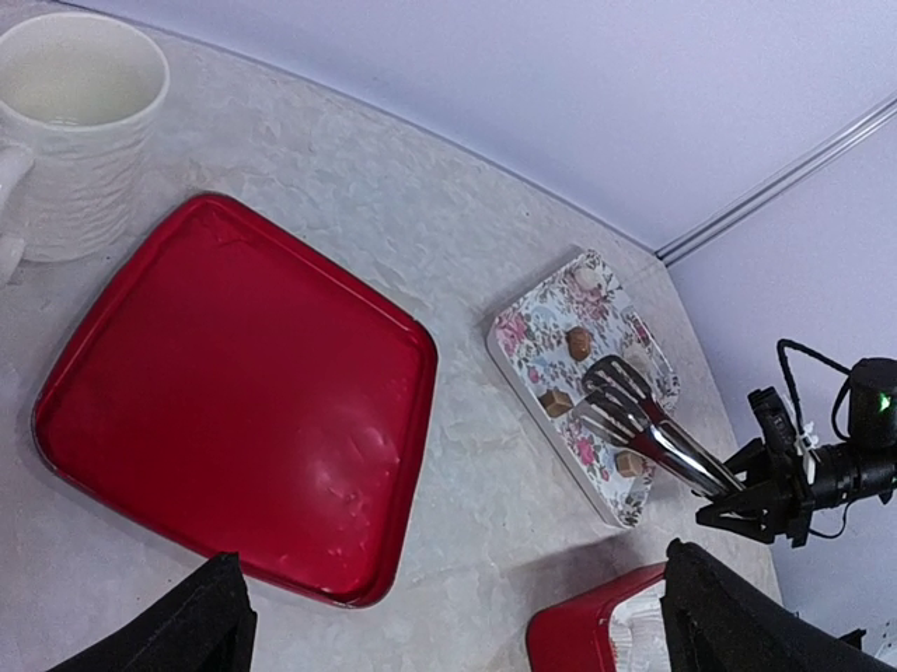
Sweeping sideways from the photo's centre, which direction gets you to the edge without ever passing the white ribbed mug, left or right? right
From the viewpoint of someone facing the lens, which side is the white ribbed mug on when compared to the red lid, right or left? right
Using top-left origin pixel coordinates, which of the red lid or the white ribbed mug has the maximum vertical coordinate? the red lid
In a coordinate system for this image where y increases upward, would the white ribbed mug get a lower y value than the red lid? no
